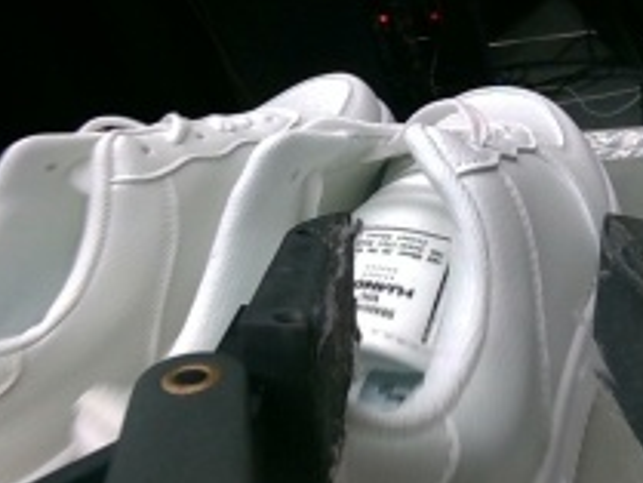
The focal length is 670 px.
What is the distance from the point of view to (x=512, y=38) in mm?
2126

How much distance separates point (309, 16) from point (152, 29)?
0.40 metres

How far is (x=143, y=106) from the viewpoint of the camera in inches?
68.95

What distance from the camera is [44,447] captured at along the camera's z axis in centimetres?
21.2

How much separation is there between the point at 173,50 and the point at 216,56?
12.5 cm

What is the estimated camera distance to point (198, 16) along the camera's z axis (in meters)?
1.72

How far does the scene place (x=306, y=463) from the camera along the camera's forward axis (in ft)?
0.26

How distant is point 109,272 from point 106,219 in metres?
0.02

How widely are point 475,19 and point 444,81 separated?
23.2 centimetres

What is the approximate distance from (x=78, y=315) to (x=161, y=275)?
30 mm

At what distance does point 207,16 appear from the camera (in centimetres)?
172.0

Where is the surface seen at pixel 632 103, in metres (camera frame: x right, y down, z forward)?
(0.877, -0.391, 1.778)

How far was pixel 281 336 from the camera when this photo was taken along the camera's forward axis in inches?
2.93

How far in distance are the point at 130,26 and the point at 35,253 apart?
4.978ft

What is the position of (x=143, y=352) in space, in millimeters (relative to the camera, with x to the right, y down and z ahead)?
(-57, 36, 231)

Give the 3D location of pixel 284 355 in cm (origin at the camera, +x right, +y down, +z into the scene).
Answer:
(-0.4, 1.2, 7.5)

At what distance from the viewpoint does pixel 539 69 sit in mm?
2099

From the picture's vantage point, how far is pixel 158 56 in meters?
1.68
